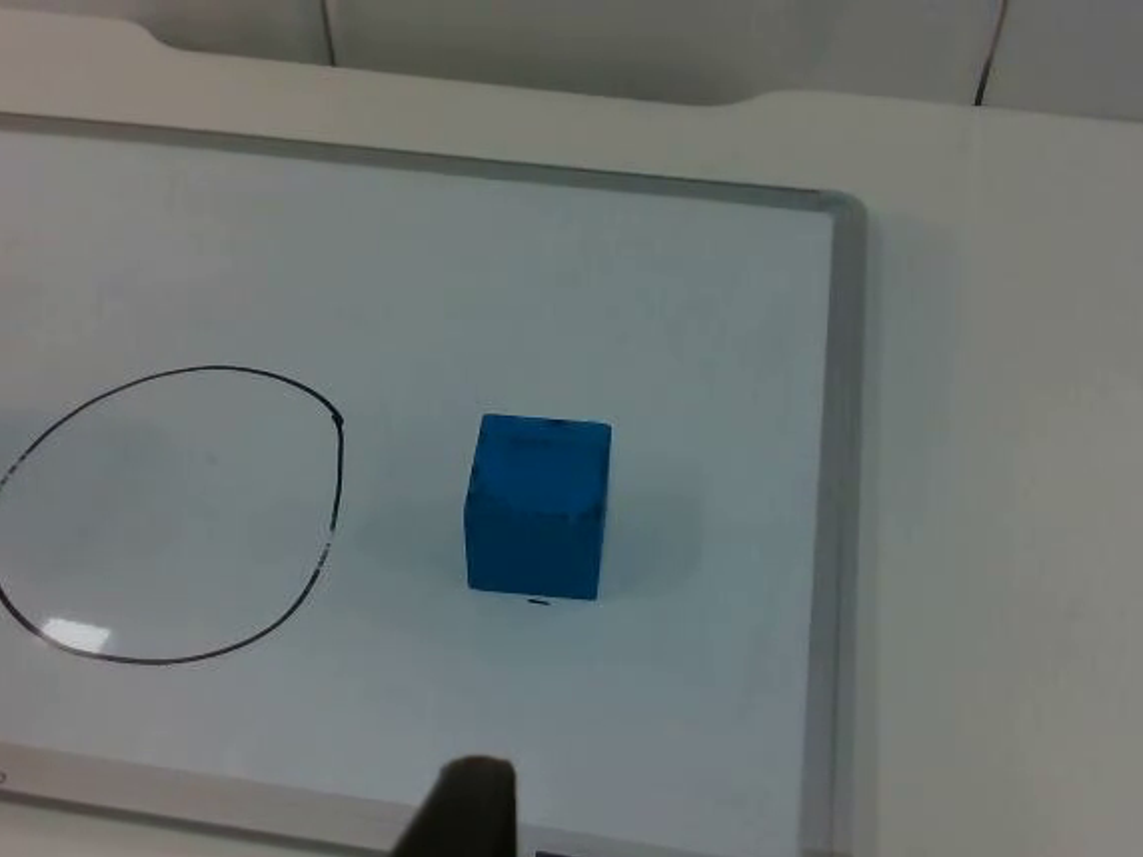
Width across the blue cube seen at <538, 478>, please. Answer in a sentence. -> The breadth of the blue cube seen at <538, 478> is about 4.9 centimetres.
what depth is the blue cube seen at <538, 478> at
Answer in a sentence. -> The camera is separated from the blue cube seen at <538, 478> by 43.8 centimetres.
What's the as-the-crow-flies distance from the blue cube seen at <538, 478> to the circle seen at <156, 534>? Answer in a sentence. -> The estimated distance from the circle seen at <156, 534> to the blue cube seen at <538, 478> is 16.3 centimetres.
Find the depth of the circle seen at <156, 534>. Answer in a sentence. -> The distance between the lens and the circle seen at <156, 534> is 48.9 centimetres.
